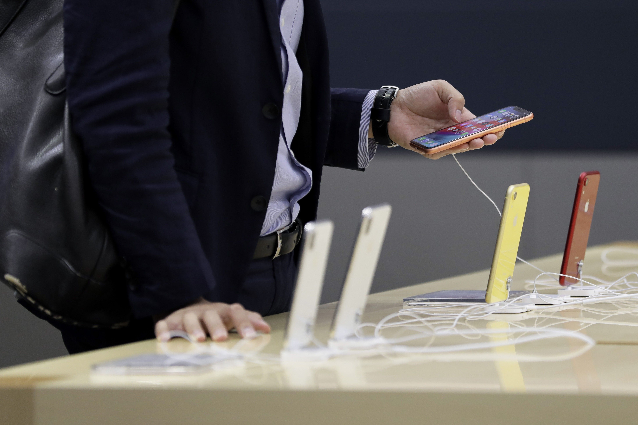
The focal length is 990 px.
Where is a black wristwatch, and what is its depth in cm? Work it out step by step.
Pixel: (383, 115)
Opposite edges: (380, 144), (384, 85)
Apparent size = √((384 - 380)² + (144 - 85)²) = 59 px
True size ≈ 7.8 cm
Depth = focal length × true size / apparent size = 990 × 7.8 / 59 = 130.9 cm
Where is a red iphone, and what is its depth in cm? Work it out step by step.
Pixel: (580, 226)
Opposite edges: (567, 285), (591, 171)
Apparent size = √((591 - 567)² + (285 - 171)²) = 116 px
True size ≈ 14.5 cm
Depth = focal length × true size / apparent size = 990 × 14.5 / 116 = 123.8 cm
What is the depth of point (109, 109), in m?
0.95
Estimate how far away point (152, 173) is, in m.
0.96
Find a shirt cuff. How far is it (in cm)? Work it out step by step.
Pixel: (363, 132)
Opposite edges: (364, 167), (371, 90)
Apparent size = √((371 - 364)² + (167 - 90)²) = 77 px
True size ≈ 10.3 cm
Depth = focal length × true size / apparent size = 990 × 10.3 / 77 = 132.4 cm
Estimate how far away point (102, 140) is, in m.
0.95
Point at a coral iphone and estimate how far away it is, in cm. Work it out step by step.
Pixel: (472, 129)
Opposite edges: (412, 146), (533, 114)
Apparent size = √((533 - 412)² + (146 - 114)²) = 125 px
True size ≈ 15.1 cm
Depth = focal length × true size / apparent size = 990 × 15.1 / 125 = 119.6 cm
